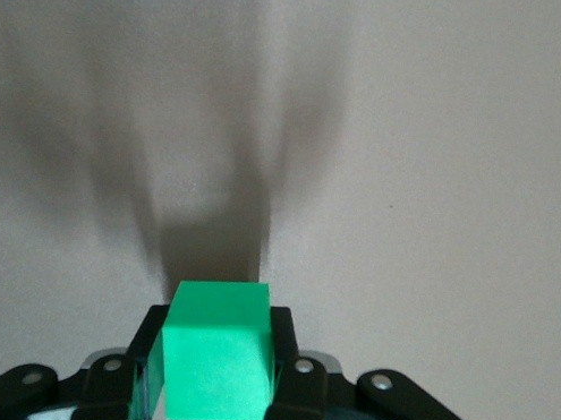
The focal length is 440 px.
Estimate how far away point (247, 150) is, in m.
0.17
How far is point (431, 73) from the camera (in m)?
0.17
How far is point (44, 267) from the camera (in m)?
0.18
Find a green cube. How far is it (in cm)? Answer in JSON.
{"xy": [217, 367], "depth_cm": 12.8}
